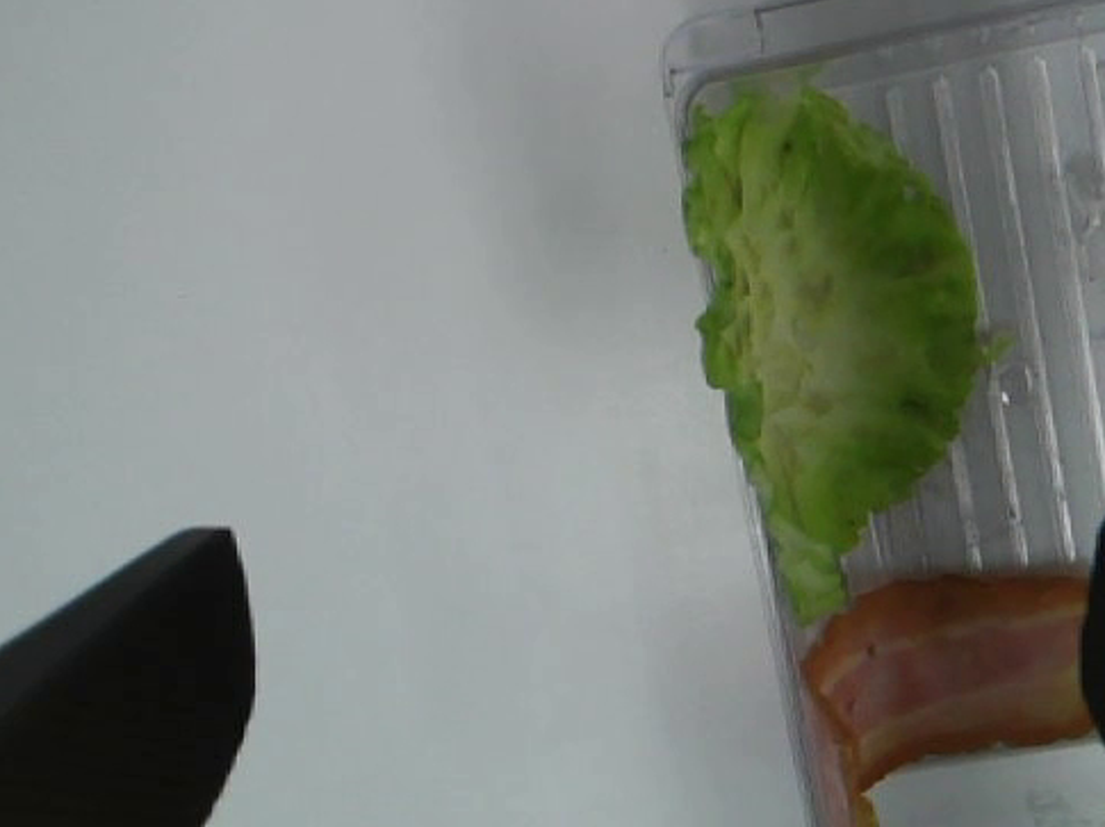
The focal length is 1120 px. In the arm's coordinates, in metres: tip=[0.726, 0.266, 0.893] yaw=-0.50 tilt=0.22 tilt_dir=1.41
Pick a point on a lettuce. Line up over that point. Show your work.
Lettuce: pixel (844, 354)
Spot straight below the gripper: (699, 336)
Gap right in the image ≈ 0.034 m
Gap up in the image ≈ -0.002 m
Image right, in the arm's axes = (cos(yaw), sin(yaw)) = (cos(-0.50), sin(-0.50)) = (0.878, -0.479)
Image up, in the arm's axes = (-sin(yaw), cos(yaw)) = (0.479, 0.878)
Move = gap right · image right + gap up · image up = 0.034 · (0.878, -0.479) + (-0.002) · (0.479, 0.878) = (0.029, -0.018) m
Goal = tip + move = (0.726, 0.266) + (0.029, -0.018) = (0.755, 0.248) m
Length of the move = √(0.029² + (-0.018)²) = 0.034 m
Lined up before the move (within 0.02 m)? 0.034 ≥ 0.02, so no
